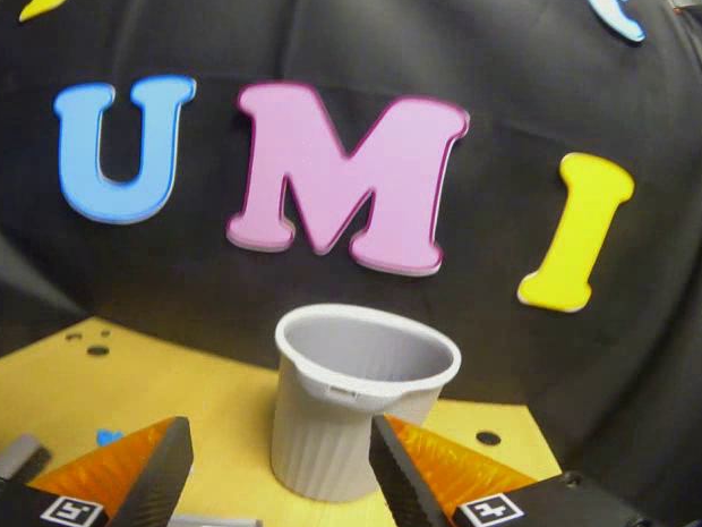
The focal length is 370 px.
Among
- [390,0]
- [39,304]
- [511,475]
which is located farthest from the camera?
[39,304]

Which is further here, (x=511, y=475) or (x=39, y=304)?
(x=39, y=304)

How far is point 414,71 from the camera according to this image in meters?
0.45

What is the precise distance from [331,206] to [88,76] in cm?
56.0

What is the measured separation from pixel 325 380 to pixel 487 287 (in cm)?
33.5

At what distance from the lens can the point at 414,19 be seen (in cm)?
42.5

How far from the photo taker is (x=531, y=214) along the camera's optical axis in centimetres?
49.3

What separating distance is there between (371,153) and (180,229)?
1.140 feet

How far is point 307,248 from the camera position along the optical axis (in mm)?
548

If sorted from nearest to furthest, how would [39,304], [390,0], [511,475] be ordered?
[511,475], [390,0], [39,304]

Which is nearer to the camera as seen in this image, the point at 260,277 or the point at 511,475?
the point at 511,475

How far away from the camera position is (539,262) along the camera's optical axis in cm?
51.3

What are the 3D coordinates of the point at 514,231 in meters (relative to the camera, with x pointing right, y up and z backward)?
(0.248, 0.052, -0.504)

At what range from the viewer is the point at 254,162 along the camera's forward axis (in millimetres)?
501

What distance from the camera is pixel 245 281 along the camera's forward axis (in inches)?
22.99

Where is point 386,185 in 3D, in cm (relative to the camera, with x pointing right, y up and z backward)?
(5.2, 12.2, -49.3)

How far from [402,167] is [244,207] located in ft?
0.81

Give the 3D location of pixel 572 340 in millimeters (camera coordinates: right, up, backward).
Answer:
(400, -148, -544)

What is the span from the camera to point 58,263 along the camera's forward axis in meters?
0.58

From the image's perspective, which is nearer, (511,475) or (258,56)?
(511,475)

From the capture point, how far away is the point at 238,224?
538 millimetres

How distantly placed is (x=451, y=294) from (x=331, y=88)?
385 millimetres

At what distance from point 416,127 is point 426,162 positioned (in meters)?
0.06
